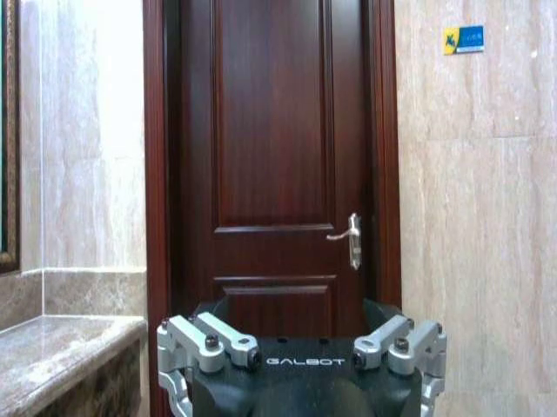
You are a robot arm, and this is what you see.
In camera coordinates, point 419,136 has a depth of 93 centimetres.
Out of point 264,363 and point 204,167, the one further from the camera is point 204,167.
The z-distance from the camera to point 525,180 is 91 centimetres.
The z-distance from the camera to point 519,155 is 91 centimetres.
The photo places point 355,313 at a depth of 102 centimetres.
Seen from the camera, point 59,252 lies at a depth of 98 centimetres.
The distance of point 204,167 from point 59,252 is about 55 centimetres.
